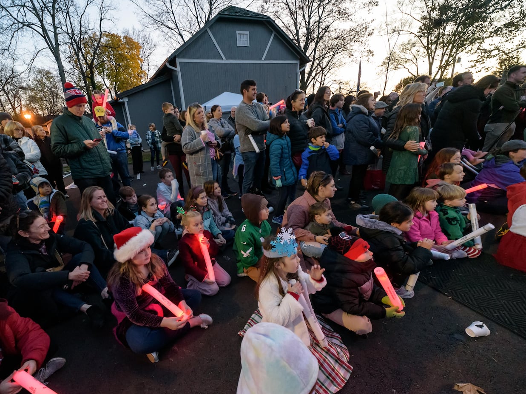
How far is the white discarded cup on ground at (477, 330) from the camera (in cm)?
219.1
